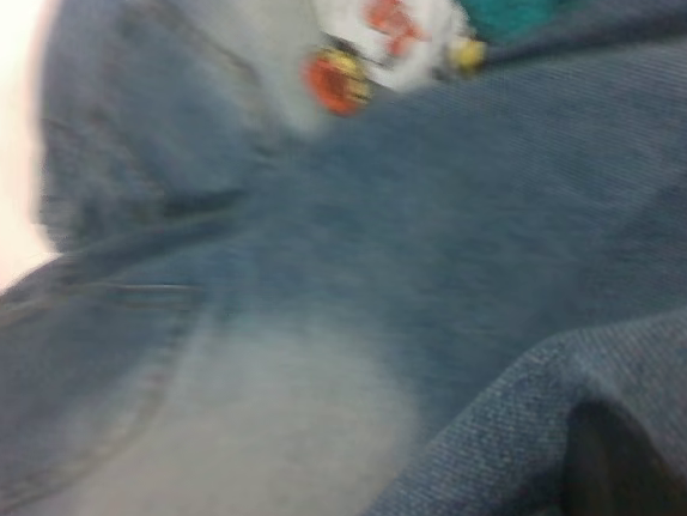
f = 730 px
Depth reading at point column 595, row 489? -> 9.8cm
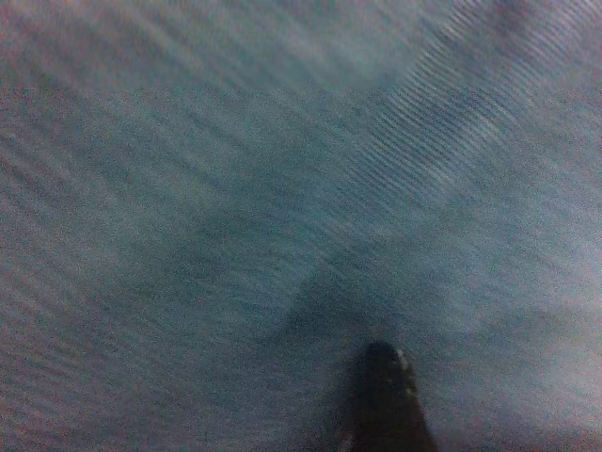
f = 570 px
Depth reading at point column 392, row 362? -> 11.3cm
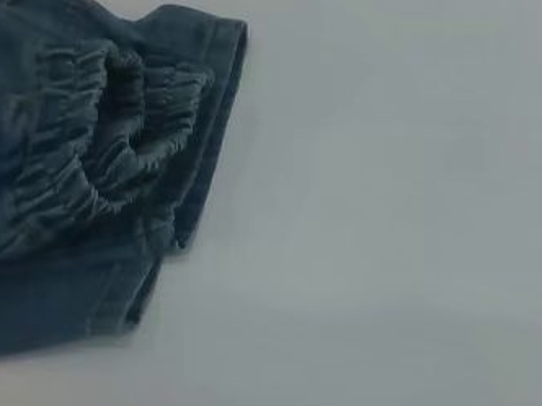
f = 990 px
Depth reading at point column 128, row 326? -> 51.2cm
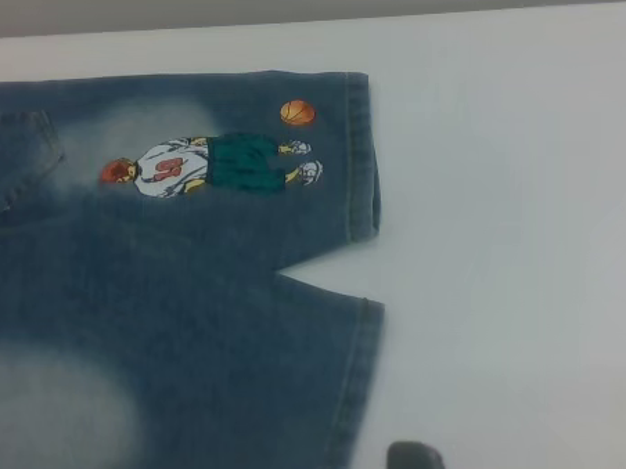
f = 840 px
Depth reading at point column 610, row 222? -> 58.1cm
